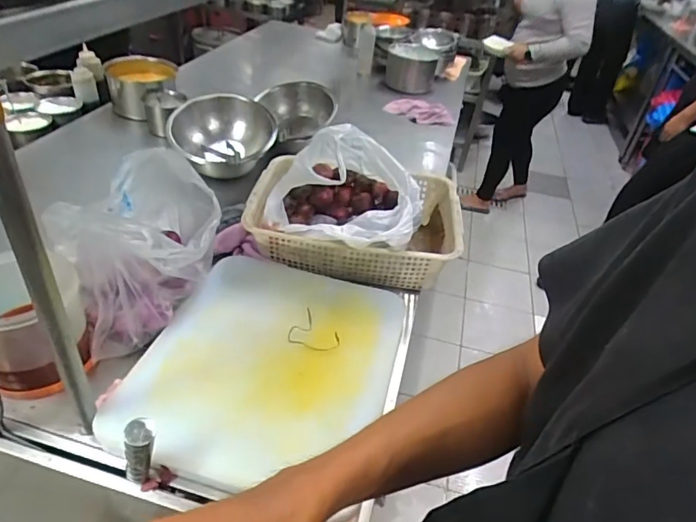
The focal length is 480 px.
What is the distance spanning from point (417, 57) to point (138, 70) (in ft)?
3.286

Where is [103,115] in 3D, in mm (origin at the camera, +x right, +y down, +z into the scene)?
(-697, -414, 1365)

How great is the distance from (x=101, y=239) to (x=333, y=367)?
1.145 feet

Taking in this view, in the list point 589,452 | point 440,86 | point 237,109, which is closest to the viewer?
point 589,452

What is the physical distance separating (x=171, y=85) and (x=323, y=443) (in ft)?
3.573

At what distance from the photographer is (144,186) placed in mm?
805

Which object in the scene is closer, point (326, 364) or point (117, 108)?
point (326, 364)

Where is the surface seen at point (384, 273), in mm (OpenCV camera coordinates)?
(64, 22, 835)

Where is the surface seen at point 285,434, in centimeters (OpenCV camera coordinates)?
(-8.0, 22.1, 61.2)

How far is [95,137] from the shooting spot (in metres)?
1.204

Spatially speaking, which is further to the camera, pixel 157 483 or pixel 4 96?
pixel 4 96

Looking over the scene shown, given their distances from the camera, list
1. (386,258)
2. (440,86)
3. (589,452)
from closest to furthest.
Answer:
(589,452) < (386,258) < (440,86)

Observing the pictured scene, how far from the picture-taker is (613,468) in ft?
0.770

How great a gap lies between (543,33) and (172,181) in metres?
1.987

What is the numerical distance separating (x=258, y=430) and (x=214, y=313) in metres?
0.205

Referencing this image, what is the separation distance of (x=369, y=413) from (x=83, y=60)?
4.526ft

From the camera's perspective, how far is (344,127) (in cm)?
87.7

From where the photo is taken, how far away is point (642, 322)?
0.256m

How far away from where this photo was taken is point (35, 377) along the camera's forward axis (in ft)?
2.112

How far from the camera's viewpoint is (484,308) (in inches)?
80.61

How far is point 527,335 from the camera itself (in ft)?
6.611

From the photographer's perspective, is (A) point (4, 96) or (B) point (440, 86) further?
(B) point (440, 86)

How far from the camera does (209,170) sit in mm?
1071
